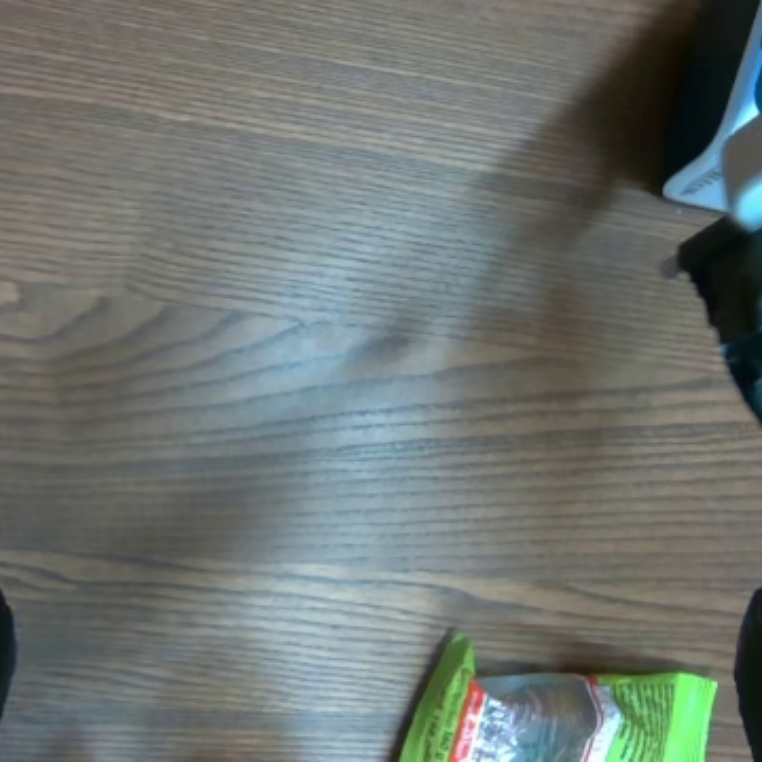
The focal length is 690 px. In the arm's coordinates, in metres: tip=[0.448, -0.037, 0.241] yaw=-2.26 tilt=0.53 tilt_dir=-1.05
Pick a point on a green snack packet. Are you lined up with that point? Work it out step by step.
Green snack packet: at (528, 718)
Going straight down, the gripper lands at: (262, 467)
Error right in the image ≈ 0.140 m
Error up in the image ≈ -0.134 m
Image right, in the arm's axes = (cos(yaw), sin(yaw)) = (cos(-2.26), sin(-2.26)) = (-0.636, -0.772)
Image up, in the arm's axes = (-sin(yaw), cos(yaw)) = (0.772, -0.636)
Move = error right * image right + error up * image up = 0.140 * (-0.636, -0.772) + (-0.134) * (0.772, -0.636) = (-0.192, -0.023) m
Target = tip + move = (0.448, -0.037) + (-0.192, -0.023) = (0.256, -0.060) m
Distance to move = sqrt((-0.192)^2 + (-0.023)^2) = 0.193 m
Lined up (within 0.02 m)? 0.193 >= 0.02, so no
